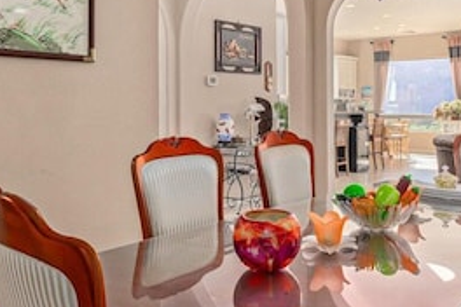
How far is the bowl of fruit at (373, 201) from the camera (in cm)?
171.1
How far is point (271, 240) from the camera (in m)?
1.354
